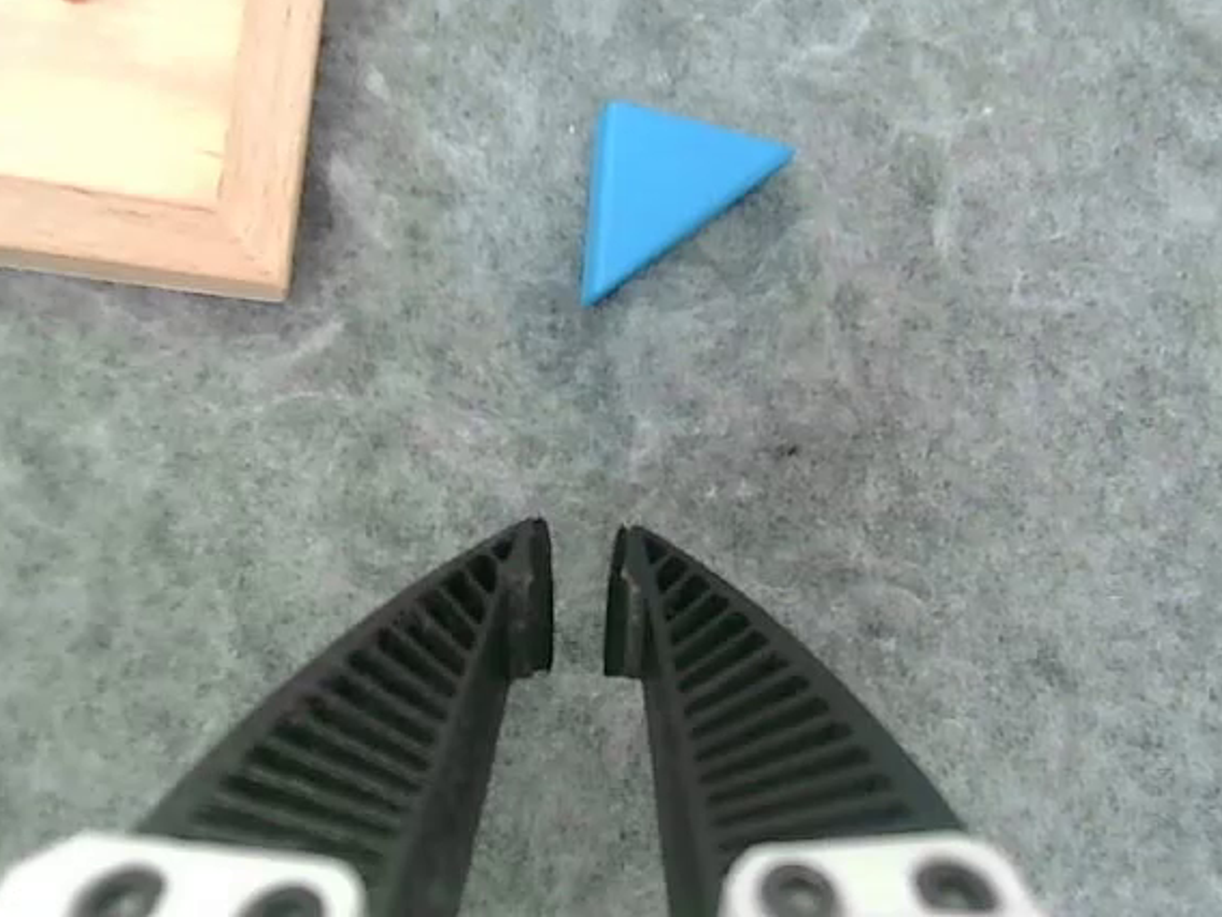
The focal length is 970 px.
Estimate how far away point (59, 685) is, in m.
0.135
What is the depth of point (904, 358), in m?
0.184
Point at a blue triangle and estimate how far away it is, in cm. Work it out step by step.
Position in the image: (661, 186)
Edges: (602, 115), (692, 233)
Span in pixels = sqrt((692 - 602)**2 + (233 - 115)**2) = 148 px
Physical span ~ 2.5 cm
Distance = focal length * physical span / span in pixels = 970 * 2.5 / 148 = 16.4 cm
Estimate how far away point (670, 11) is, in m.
0.181
